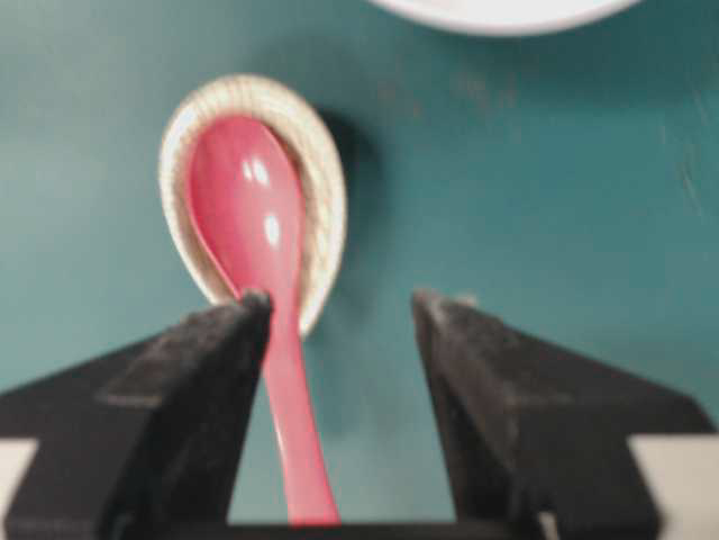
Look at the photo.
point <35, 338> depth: 27.9 cm.
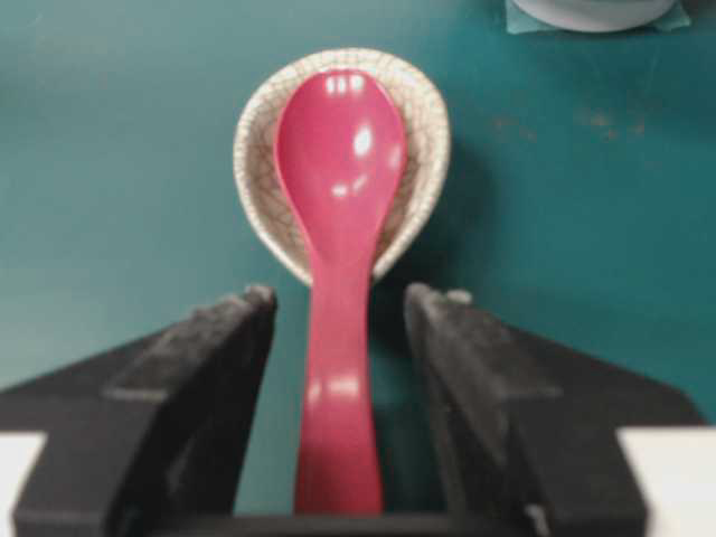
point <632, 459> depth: 7.6 cm.
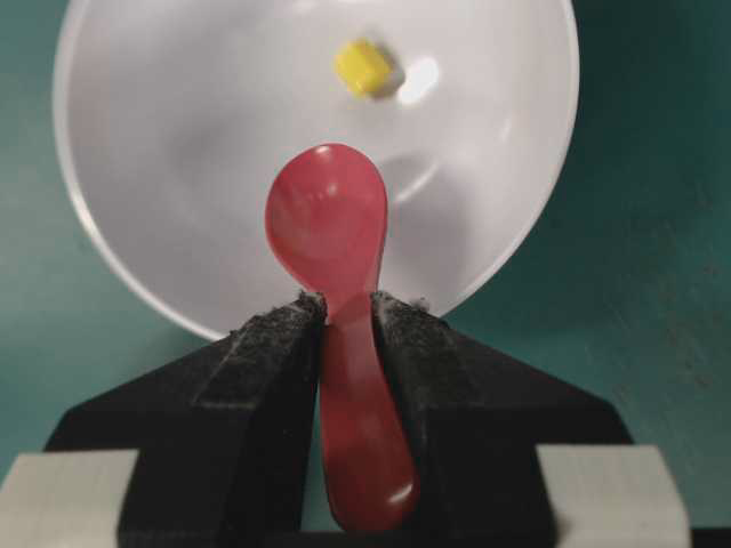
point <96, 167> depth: 22.7 cm.
